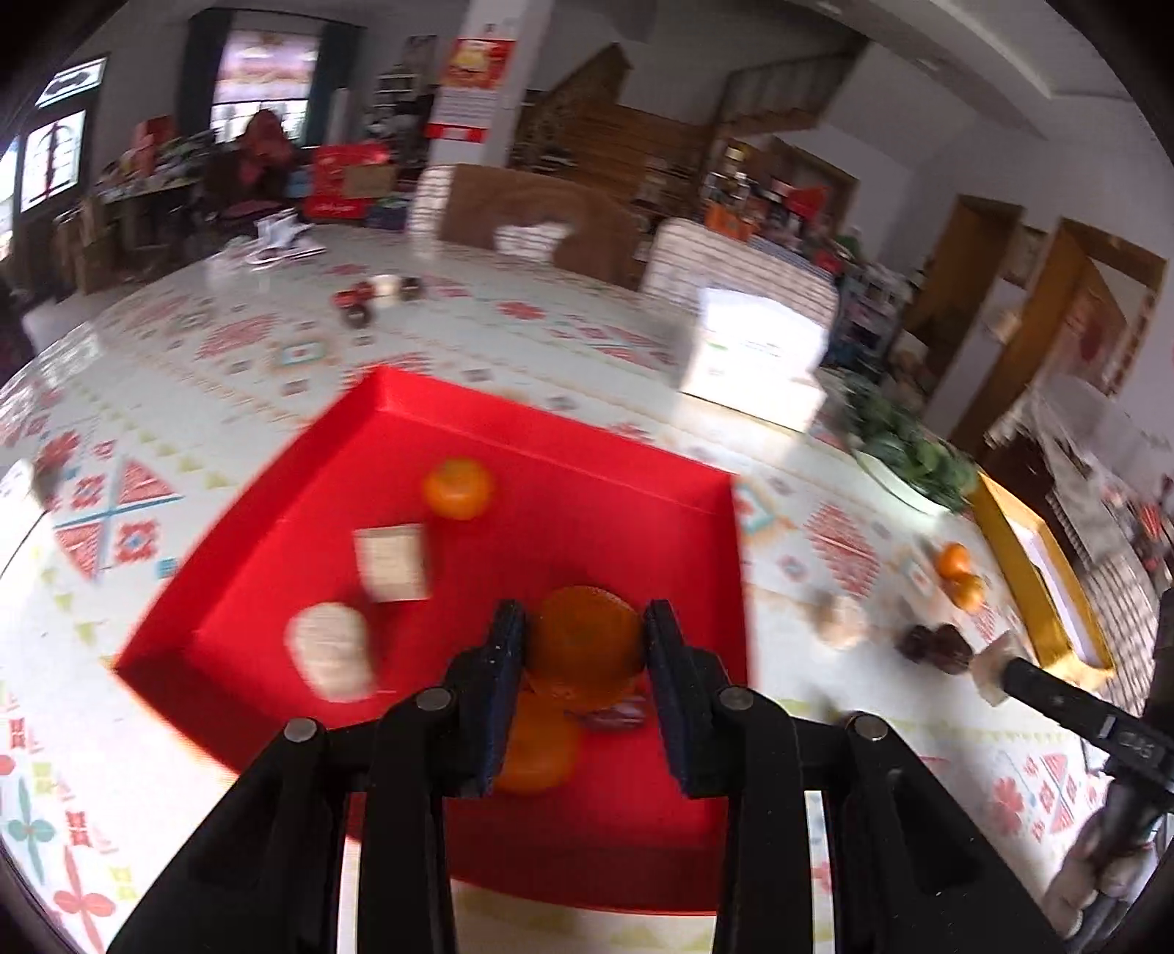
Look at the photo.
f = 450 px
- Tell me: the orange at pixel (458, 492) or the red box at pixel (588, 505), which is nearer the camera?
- The orange.
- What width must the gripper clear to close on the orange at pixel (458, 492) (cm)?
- 3.5 centimetres.
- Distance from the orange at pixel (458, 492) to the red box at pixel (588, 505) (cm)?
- 8.0 centimetres.
